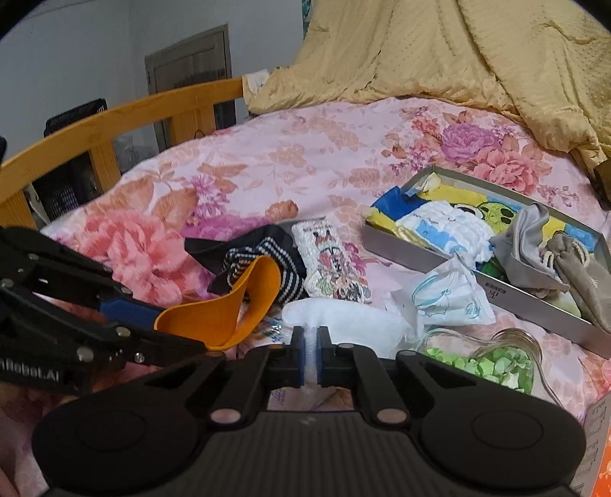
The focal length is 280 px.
Question: how far the white cloth at pixel (344, 319) from the floral bed at pixel (267, 161)
In mm, please. Number only.
Answer: 290

Question: How do the floral bed at pixel (267, 161) and the white cloth at pixel (344, 319) compare, which is closer to the camera?
Answer: white cloth

Question: quick q: the spot at (87, 291) under 200 mm from the cam?
Answer: Yes.

Question: From the camera's point of view, which is nearer: the spot at (141, 56) or the spot at (388, 257)?
Answer: spot at (388, 257)

Question: Which is closest to the camera between the spot at (340, 78) and the spot at (317, 322)?
Answer: spot at (317, 322)

Question: Is the spot at (428, 130) in excess of 200 mm from the lens?
Answer: Yes.

Question: Could you estimate how far the spot at (307, 283) is from the camera, in mm? Number only.
Answer: 204

